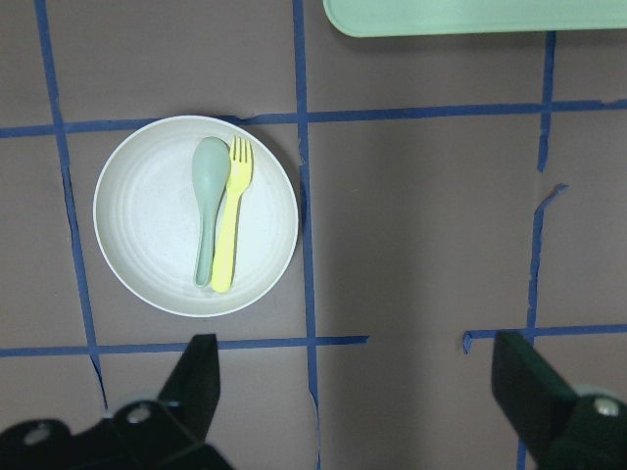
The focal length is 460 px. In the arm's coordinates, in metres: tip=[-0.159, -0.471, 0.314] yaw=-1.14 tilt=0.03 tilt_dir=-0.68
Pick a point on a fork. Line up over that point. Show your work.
Fork: pixel (240, 152)
Spot straight below the gripper: (331, 211)
Offset right in the picture ≈ -0.087 m
Offset up in the picture ≈ 0.062 m
Picture right, in the arm's axes = (cos(yaw), sin(yaw)) = (cos(-1.14), sin(-1.14)) = (0.418, -0.909)
Picture up, in the arm's axes = (-sin(yaw), cos(yaw)) = (0.909, 0.418)
Move = offset right * picture right + offset up * picture up = -0.087 * (0.418, -0.909) + 0.062 * (0.909, 0.418) = (0.020, 0.105) m
New position = tip + move = (-0.159, -0.471) + (0.020, 0.105) = (-0.139, -0.366) m
Distance to move = sqrt(0.020^2 + 0.105^2) = 0.107 m
Lined up to begin with (within 0.02 m)? 0.107 >= 0.02, so no
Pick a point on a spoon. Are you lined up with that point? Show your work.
Spoon: pixel (210, 161)
Spot straight below the gripper: (331, 211)
Offset right in the picture ≈ -0.116 m
Offset up in the picture ≈ 0.053 m
Picture right, in the arm's axes = (cos(yaw), sin(yaw)) = (cos(-1.14), sin(-1.14)) = (0.418, -0.909)
Picture up, in the arm's axes = (-sin(yaw), cos(yaw)) = (0.909, 0.418)
Move = offset right * picture right + offset up * picture up = -0.116 * (0.418, -0.909) + 0.053 * (0.909, 0.418) = (0.000, 0.128) m
New position = tip + move = (-0.159, -0.471) + (0.000, 0.128) = (-0.159, -0.343) m
Distance to move = sqrt(0.000^2 + 0.128^2) = 0.128 m
Lined up (within 0.02 m)? 0.128 >= 0.02, so no
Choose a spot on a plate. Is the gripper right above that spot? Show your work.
Plate: pixel (147, 219)
Spot straight below the gripper: (331, 211)
Offset right in the picture ≈ -0.190 m
Offset up in the picture ≈ -0.005 m
Picture right, in the arm's axes = (cos(yaw), sin(yaw)) = (cos(-1.14), sin(-1.14)) = (0.418, -0.909)
Picture up, in the arm's axes = (-sin(yaw), cos(yaw)) = (0.909, 0.418)
Move = offset right * picture right + offset up * picture up = -0.190 * (0.418, -0.909) + (-0.005) * (0.909, 0.418) = (-0.084, 0.171) m
New position = tip + move = (-0.159, -0.471) + (-0.084, 0.171) = (-0.243, -0.300) m
Distance to move = sqrt((-0.084)^2 + 0.171^2) = 0.191 m
Lined up (within 0.02 m)? 0.191 >= 0.02, so no
